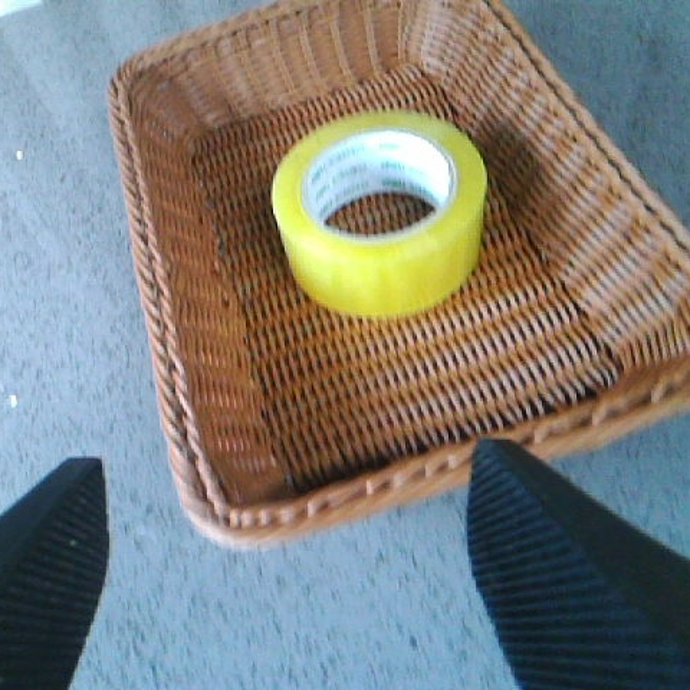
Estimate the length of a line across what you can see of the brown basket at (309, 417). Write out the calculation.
True span ≈ 23.7 cm
Edge pixels: (145, 312), (630, 166)
Span in pixels = sqrt((630 - 145)^2 + (312 - 166)^2) = 506 px
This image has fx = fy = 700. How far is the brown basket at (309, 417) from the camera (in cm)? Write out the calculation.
Depth = focal length * true span / span in pixels = 700 * 23.7 / 506 = 32.8 cm
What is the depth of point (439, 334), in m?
0.36
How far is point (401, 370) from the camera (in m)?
0.35
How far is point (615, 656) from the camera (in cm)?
7.3
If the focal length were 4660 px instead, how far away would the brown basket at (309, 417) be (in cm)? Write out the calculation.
Depth = focal length * true span / span in pixels = 4660 * 23.7 / 506 = 218.3 cm
